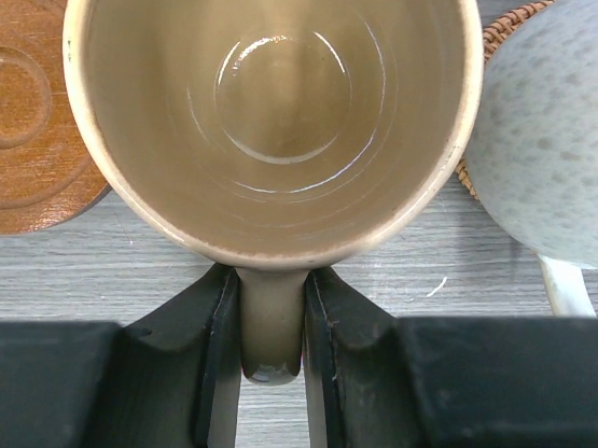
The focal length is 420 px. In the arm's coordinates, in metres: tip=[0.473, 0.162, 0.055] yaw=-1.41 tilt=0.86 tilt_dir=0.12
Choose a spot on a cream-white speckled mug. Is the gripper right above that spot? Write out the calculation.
Cream-white speckled mug: pixel (554, 113)
Going straight down, the gripper lands at: (272, 254)
Error right in the picture ~ 0.075 m
Error up in the picture ~ 0.043 m
Picture right, in the arm's axes = (cos(yaw), sin(yaw)) = (cos(-1.41), sin(-1.41)) = (0.160, -0.987)
Picture up, in the arm's axes = (-sin(yaw), cos(yaw)) = (0.987, 0.160)
Move = error right * picture right + error up * picture up = 0.075 * (0.160, -0.987) + 0.043 * (0.987, 0.160) = (0.054, -0.067) m
New position = tip + move = (0.473, 0.162) + (0.054, -0.067) = (0.527, 0.095) m
Length of the move = sqrt(0.054**2 + (-0.067)**2) = 0.086 m
Lined up (within 0.02 m)? 0.086 >= 0.02, so no
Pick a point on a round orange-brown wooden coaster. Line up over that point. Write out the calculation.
Round orange-brown wooden coaster: pixel (4, 92)
Going straight down, the gripper lands at: (272, 254)
Error right in the picture ~ -0.108 m
Error up in the picture ~ 0.063 m
Picture right, in the arm's axes = (cos(yaw), sin(yaw)) = (cos(-1.41), sin(-1.41)) = (0.160, -0.987)
Picture up, in the arm's axes = (-sin(yaw), cos(yaw)) = (0.987, 0.160)
Move = error right * picture right + error up * picture up = -0.108 * (0.160, -0.987) + 0.063 * (0.987, 0.160) = (0.045, 0.117) m
New position = tip + move = (0.473, 0.162) + (0.045, 0.117) = (0.518, 0.279) m
Length of the move = sqrt(0.045**2 + 0.117**2) = 0.125 m
Already lined up (within 0.02 m)? 0.125 >= 0.02, so no
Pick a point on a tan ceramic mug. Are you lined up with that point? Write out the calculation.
Tan ceramic mug: pixel (274, 81)
Going straight down, the gripper lands at: (272, 254)
Error right in the picture ~ 0.001 m
Error up in the picture ~ 0.063 m
Picture right, in the arm's axes = (cos(yaw), sin(yaw)) = (cos(-1.41), sin(-1.41)) = (0.160, -0.987)
Picture up, in the arm's axes = (-sin(yaw), cos(yaw)) = (0.987, 0.160)
Move = error right * picture right + error up * picture up = 0.001 * (0.160, -0.987) + 0.063 * (0.987, 0.160) = (0.062, 0.009) m
New position = tip + move = (0.473, 0.162) + (0.062, 0.009) = (0.535, 0.171) m
Length of the move = sqrt(0.062**2 + 0.009**2) = 0.063 m
Lined up (within 0.02 m)? 0.063 >= 0.02, so no
